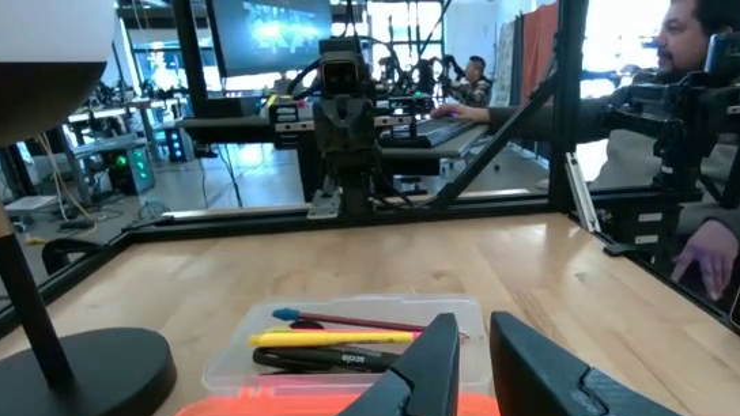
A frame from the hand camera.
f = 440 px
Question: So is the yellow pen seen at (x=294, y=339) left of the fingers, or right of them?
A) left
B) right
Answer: A) left

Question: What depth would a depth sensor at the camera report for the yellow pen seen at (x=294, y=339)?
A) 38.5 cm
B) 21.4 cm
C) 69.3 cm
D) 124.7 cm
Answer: A) 38.5 cm

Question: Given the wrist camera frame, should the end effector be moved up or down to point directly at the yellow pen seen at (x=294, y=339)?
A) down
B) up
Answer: A) down

